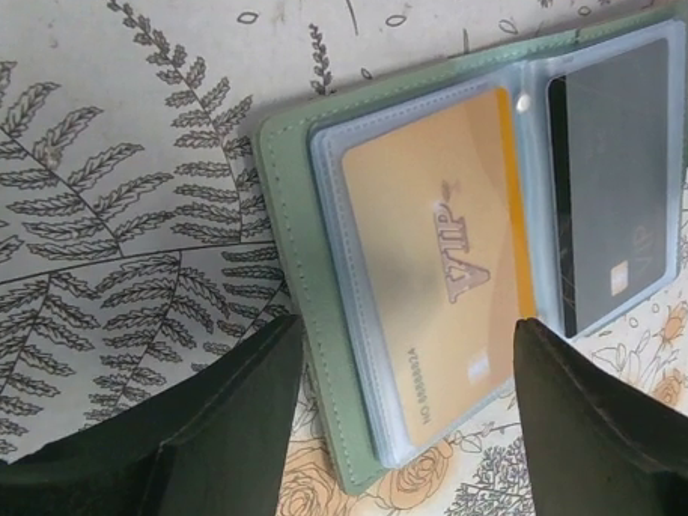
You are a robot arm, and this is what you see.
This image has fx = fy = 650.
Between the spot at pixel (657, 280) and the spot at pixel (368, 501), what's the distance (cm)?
around 13.3 centimeters
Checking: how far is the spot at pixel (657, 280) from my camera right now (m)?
around 0.230 meters
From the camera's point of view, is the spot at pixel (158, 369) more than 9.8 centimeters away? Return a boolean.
true
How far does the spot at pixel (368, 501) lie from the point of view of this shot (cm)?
around 18.8 centimeters
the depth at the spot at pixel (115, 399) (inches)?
around 5.5 inches
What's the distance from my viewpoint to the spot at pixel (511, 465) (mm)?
around 223 millimeters
